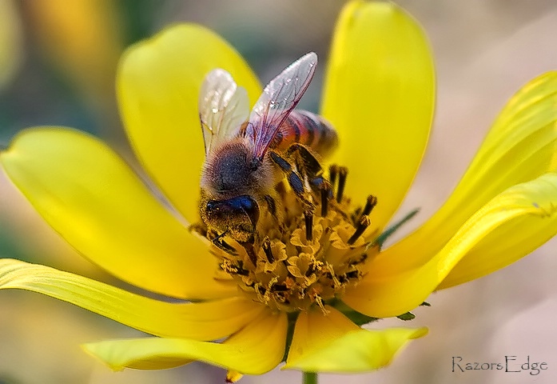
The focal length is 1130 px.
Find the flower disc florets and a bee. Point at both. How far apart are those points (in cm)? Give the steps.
Flower disc florets: pixel (301, 256), depth ≈ 6.5 cm
Bee: pixel (258, 150), depth ≈ 6.2 cm
Offset in the image plane ≈ 0.6 cm
Depth offset = 6.5 − 6.2 = 0.3 cm
Total distance = √(offset in the image plane² + depth offset²) = √(0.6² + 0.3²) = 0.7 cm
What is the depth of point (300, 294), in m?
0.064
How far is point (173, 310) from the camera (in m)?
0.064
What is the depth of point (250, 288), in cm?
6.6
